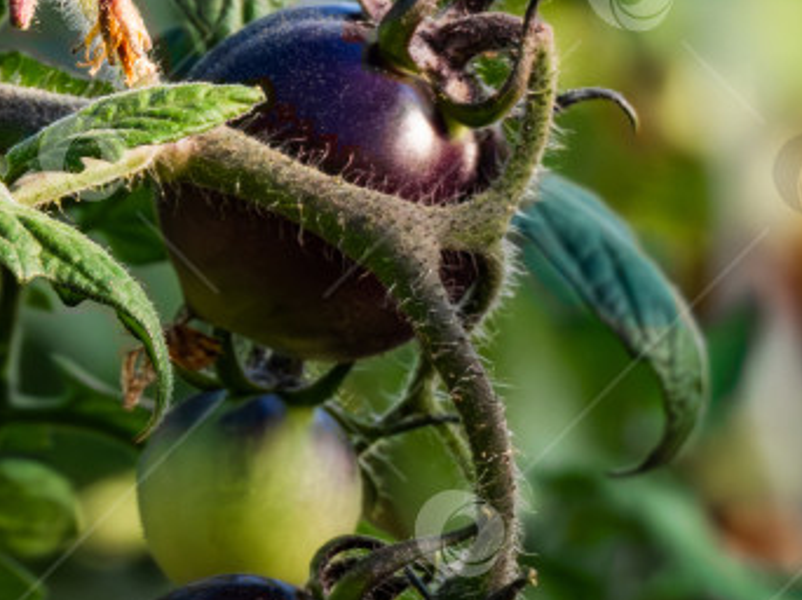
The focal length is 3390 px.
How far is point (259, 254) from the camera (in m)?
0.329
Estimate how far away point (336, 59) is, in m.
0.331
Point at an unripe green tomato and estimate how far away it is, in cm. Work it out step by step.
Location: (245, 488)
Edges: (139, 502), (359, 474)
Size in pixels = sqrt((359 - 139)**2 + (502 - 474)**2) = 222 px
Actual size ~ 2.3 cm
Depth = focal length * actual size / size in pixels = 3390 * 2.3 / 222 = 35.1 cm
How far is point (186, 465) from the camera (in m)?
0.356
